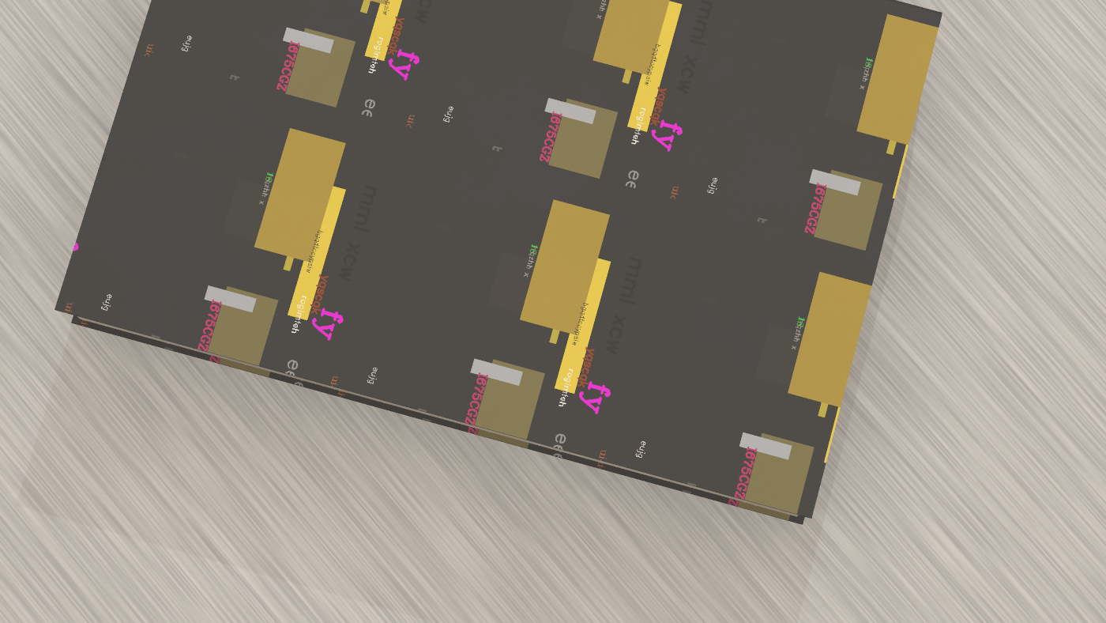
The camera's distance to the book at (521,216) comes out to 60.1 cm.
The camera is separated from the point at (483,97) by 60.6 cm.
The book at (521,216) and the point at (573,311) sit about 2.7 cm from each other.
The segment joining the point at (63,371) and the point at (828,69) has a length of 20.9 cm.
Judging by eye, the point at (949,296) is 62.0 cm from the camera.
